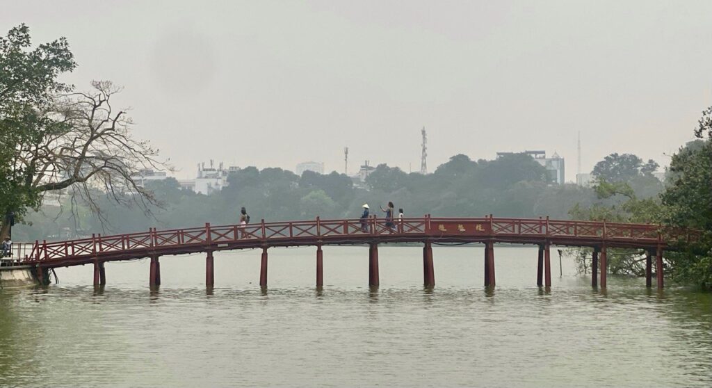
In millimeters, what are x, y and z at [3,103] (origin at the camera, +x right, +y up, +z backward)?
(-16711, 4297, -56219)

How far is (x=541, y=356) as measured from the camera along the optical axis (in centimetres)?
3238

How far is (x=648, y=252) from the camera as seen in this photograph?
5744cm

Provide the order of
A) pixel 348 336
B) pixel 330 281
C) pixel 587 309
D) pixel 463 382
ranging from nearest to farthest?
1. pixel 463 382
2. pixel 348 336
3. pixel 587 309
4. pixel 330 281

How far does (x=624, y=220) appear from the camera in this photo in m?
68.9

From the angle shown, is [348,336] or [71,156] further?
[71,156]

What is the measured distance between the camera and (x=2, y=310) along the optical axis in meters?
44.7

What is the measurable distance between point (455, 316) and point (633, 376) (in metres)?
14.9

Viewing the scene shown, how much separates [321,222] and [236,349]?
72.3ft

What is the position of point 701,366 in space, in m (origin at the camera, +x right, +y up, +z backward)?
(8.85, -4.40, -30.36)

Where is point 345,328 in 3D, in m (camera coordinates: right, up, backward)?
(-0.36, -4.45, -39.28)

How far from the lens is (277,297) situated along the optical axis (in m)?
52.7

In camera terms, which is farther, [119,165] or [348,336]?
[119,165]

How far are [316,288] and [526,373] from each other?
28885 millimetres

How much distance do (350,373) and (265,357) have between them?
3.61m

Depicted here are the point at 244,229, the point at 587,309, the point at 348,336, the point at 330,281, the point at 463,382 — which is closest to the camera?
the point at 463,382

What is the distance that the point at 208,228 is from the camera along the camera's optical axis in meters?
55.1

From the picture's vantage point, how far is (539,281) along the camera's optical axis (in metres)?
60.6

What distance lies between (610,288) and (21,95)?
30.1 m

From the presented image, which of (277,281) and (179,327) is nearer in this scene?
(179,327)

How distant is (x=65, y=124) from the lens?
5756cm

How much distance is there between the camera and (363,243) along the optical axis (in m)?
57.0

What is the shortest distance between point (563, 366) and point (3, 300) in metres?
26.9
